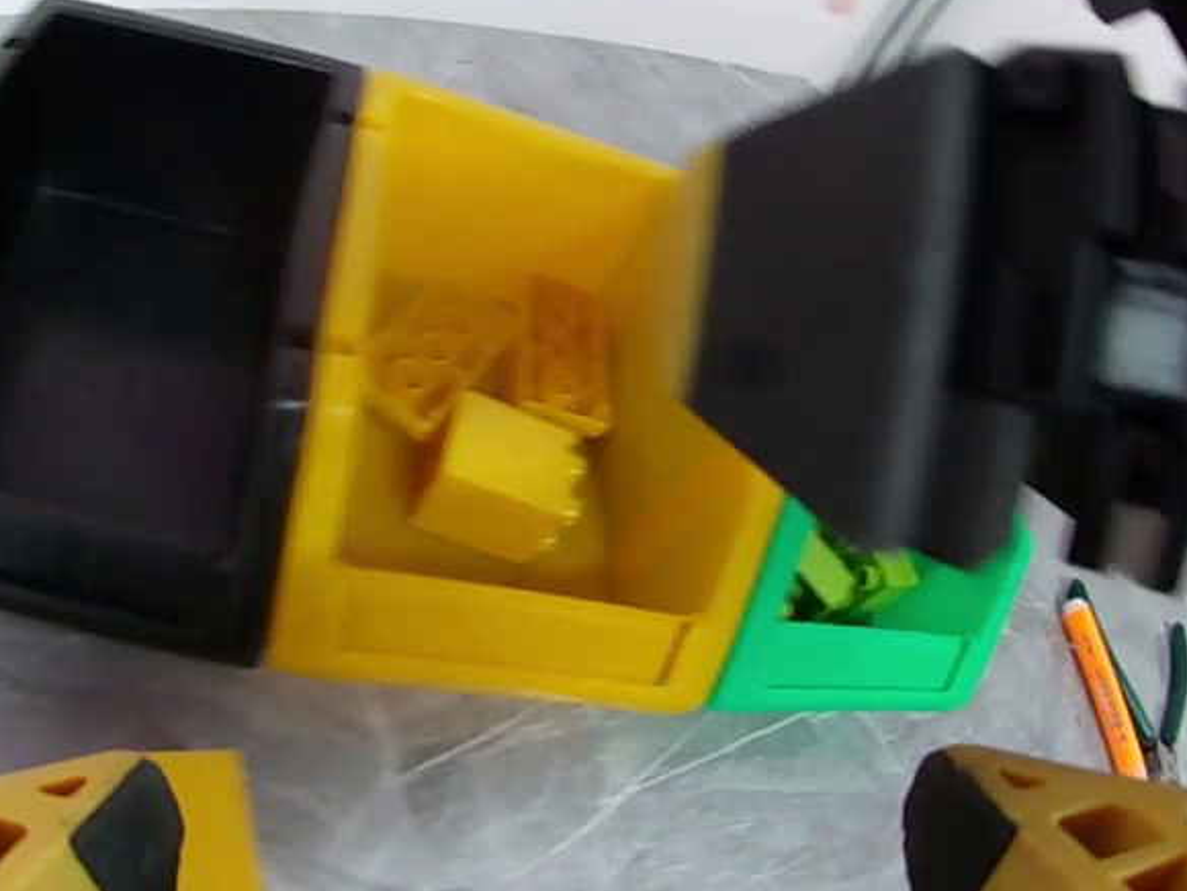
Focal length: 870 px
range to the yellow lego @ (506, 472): 24.4 cm
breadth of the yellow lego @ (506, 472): 4.5 cm
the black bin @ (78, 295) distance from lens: 25.4 cm
